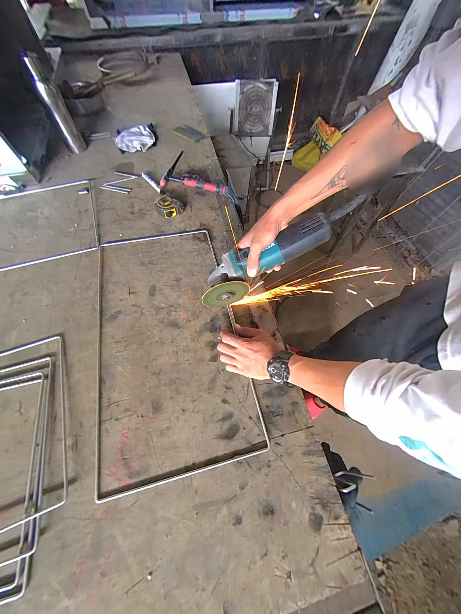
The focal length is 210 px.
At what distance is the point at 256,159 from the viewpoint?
79.54 inches

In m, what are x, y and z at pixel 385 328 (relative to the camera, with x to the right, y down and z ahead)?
(0.367, 0.053, 0.508)

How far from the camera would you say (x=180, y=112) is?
37.02 inches

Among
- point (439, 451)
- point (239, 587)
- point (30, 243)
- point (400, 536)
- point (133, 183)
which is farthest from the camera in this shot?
point (400, 536)

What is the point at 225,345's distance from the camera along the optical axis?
431 millimetres

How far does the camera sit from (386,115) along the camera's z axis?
0.997 feet

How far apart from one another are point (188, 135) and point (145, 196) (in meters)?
0.384

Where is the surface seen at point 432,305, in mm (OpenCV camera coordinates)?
(398, -2, 420)

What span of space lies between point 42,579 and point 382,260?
81.56 inches

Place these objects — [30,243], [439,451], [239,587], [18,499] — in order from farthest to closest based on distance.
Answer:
[30,243]
[18,499]
[239,587]
[439,451]

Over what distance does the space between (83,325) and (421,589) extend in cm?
162.1

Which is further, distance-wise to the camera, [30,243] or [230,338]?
[30,243]

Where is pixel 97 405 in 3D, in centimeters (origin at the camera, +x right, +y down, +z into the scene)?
(-25.5, 18.9, 40.9)

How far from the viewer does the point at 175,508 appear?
34.8cm

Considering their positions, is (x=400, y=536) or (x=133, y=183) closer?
(x=133, y=183)

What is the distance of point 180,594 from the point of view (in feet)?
1.008

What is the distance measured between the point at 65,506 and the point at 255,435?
327 mm

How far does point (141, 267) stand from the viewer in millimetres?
555

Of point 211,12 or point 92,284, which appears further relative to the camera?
point 211,12

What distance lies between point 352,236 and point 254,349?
4.991ft

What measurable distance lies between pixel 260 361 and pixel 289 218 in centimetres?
28.3

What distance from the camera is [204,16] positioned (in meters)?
1.400

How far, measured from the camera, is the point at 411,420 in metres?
0.213
